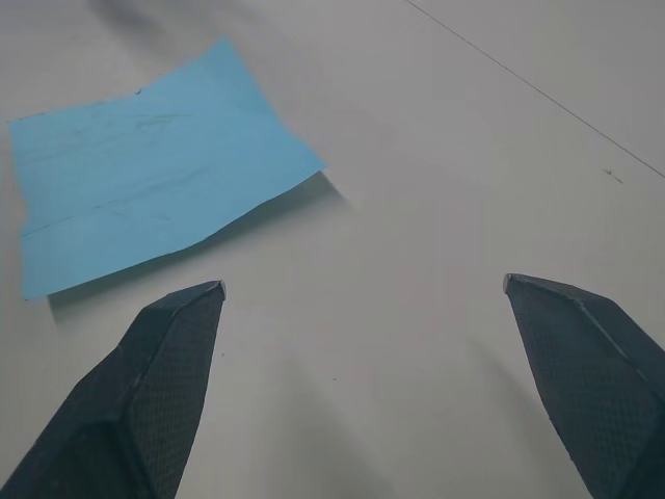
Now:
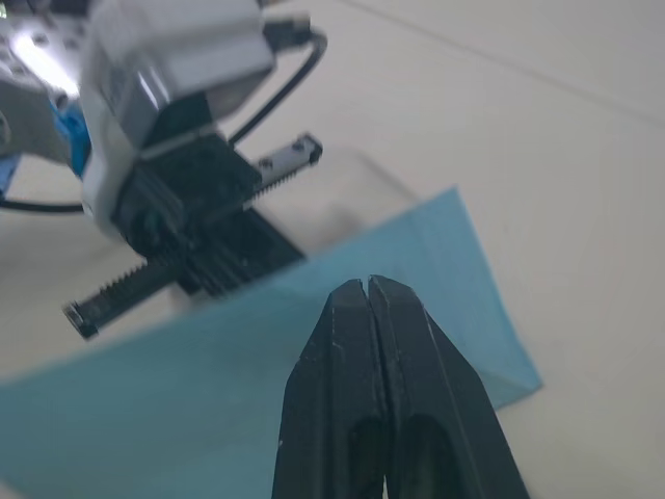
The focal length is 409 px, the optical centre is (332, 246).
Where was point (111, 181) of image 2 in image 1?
out of view
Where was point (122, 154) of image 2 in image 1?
out of view
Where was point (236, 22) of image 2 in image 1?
out of view
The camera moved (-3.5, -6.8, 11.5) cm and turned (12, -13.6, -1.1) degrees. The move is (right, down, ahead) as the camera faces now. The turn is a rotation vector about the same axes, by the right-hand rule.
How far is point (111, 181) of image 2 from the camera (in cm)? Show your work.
Match in image 1: out of view, so can't triangulate
Estimated depth ≈ 13.6 cm
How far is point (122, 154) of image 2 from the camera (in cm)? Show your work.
Match in image 1: out of view, so can't triangulate
Estimated depth ≈ 12.8 cm
